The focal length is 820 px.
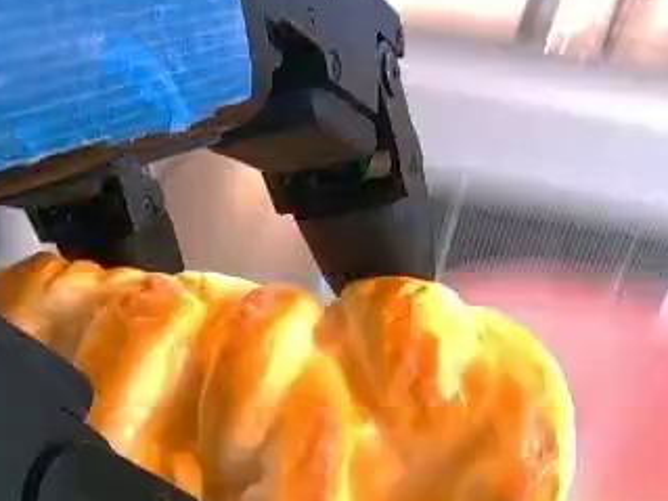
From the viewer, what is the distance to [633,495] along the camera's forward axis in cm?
36.3

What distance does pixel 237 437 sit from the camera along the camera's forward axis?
127 mm

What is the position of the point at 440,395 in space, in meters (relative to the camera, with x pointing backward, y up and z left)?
(-0.131, -0.023, -0.017)

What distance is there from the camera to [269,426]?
0.421 feet

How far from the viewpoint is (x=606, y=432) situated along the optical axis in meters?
0.378

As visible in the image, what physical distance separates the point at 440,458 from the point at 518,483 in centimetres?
1.3

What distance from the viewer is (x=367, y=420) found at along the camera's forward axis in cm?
13.2

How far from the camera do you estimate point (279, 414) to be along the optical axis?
0.129m

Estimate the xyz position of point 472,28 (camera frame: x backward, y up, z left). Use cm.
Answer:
(-105.8, 26.9, -16.7)

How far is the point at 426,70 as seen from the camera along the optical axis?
1.015 meters

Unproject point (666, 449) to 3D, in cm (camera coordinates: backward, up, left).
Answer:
(-36.6, -8.8, -14.7)

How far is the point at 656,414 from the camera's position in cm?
37.2

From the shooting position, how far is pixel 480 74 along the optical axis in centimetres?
101.5
